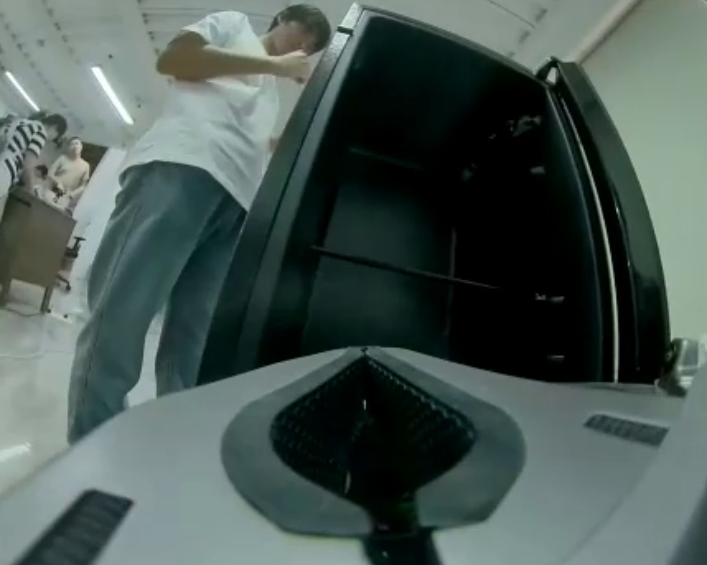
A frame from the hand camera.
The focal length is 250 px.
Comparing pixel (205, 358) and pixel (533, 22), the more distant object is pixel (533, 22).
The nearer to the camera, of pixel (432, 98) and pixel (589, 247), is pixel (589, 247).
The camera is separated from pixel (318, 112) by 18.5 cm.
Relative to the camera, pixel (577, 117) sits at a depth of 22.4 cm.
The distance from pixel (589, 247) to pixel (460, 116) is 30.9 cm.
As far as I can tell, pixel (460, 116) is 35.8 cm from the camera.
